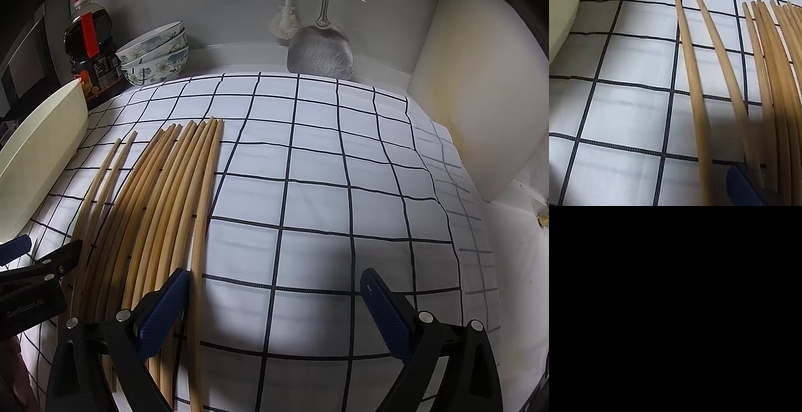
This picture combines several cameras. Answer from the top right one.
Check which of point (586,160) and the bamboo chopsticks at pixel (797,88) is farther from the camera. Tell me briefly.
The bamboo chopsticks at pixel (797,88).
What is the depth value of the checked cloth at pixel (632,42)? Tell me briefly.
6.1 in.
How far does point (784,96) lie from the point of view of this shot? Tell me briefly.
About 5.7 in.
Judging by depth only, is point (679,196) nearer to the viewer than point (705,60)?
Yep
